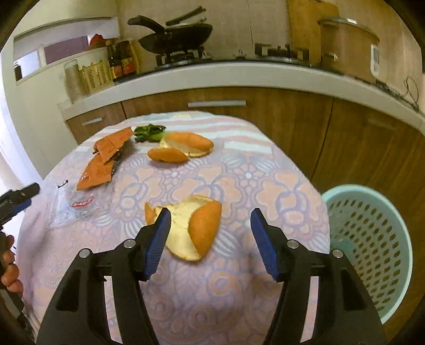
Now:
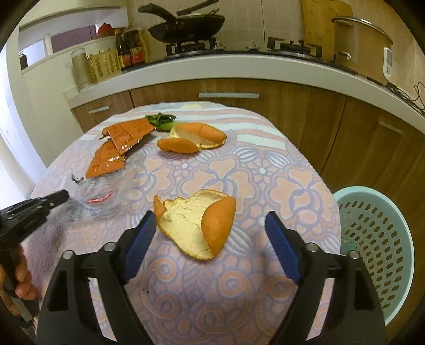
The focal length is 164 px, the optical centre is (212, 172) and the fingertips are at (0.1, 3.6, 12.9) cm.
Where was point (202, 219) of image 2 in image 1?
[189, 223]
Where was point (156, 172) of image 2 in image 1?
[147, 181]
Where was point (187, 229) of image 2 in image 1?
[177, 234]
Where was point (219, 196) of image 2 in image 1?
[206, 201]
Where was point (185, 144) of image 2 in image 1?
[174, 153]
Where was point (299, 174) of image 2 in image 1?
[285, 177]
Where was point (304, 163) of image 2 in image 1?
[290, 166]
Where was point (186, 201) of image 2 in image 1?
[175, 207]
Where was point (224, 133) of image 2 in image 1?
[211, 141]
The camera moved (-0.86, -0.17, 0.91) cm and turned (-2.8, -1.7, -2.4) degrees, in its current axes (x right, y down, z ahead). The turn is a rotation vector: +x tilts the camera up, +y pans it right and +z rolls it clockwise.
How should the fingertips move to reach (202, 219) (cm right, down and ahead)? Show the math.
Same point in image 1: (189, 223)
Lens distortion: small
With the camera's turn undone = (189, 223) rotated by (2.8, 1.7, 2.4) degrees = (192, 213)
Disparity in x = 192 - 202 = -10 px
Pixels from centre = 192 - 212 = -20 px
Depth = (focal length * move right - pixels from centre * move ahead) / disparity = (164 * (-0.86) - (-20) * 0.91) / (-10) = (-141.04 - (-18.2)) / (-10) = -122.84 / (-10) = 12.3 cm
Right of the camera = (x - centre x) * depth / focal length = (202 - 212) * 12.3 / 164 = -0.8 cm
Down from the camera = (y - centre y) * depth / focal length = (219 - 172) * 12.3 / 164 = 3.5 cm
From the fingertips = (right, down, depth) - fingertips = (-0.8, 3.5, 12.3) - (0.1, 3.6, 12.9) = (-0.9, -0.1, -0.6) cm
Between the fingers? yes
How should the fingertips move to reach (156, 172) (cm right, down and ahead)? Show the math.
Same point in image 1: (147, 181)
Lens distortion: small
With the camera's turn undone = (147, 181) rotated by (2.8, 1.7, 2.4) degrees = (152, 170)
Disparity in x = 152 - 156 = -4 px, too small to triangulate
Depth by eye: about 21.0 cm
Right of the camera: about -7.4 cm
Down from the camera: about 0.0 cm
From the fingertips = (right, down, depth) - fingertips = (-7.4, 0.0, 21.0) - (0.1, 3.6, 12.9) = (-7.5, -3.6, 8.1) cm
Between the fingers? no
